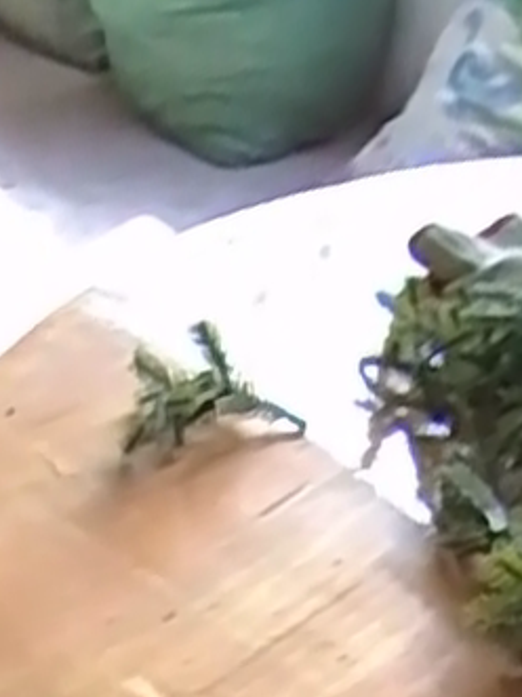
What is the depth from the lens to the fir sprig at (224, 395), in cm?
52.8
